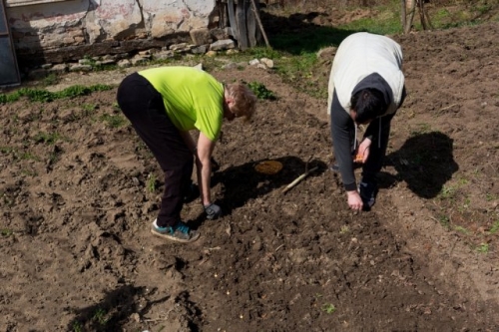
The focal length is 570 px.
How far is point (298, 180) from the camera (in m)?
5.381
